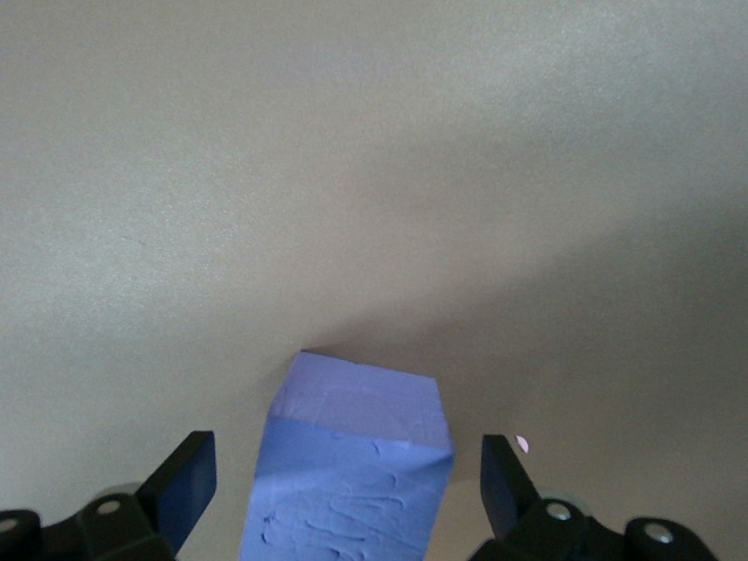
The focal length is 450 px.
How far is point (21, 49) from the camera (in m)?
0.174
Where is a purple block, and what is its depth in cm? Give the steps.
Location: (357, 455)
Edges: (260, 453), (443, 491)
Apparent span = sqrt((443 - 260)^2 + (491 - 453)^2) = 187 px
True span: about 5.9 cm
Depth = focal length * true span / apparent span = 450 * 5.9 / 187 = 14.2 cm
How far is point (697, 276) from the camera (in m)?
0.193
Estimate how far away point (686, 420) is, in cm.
20.7
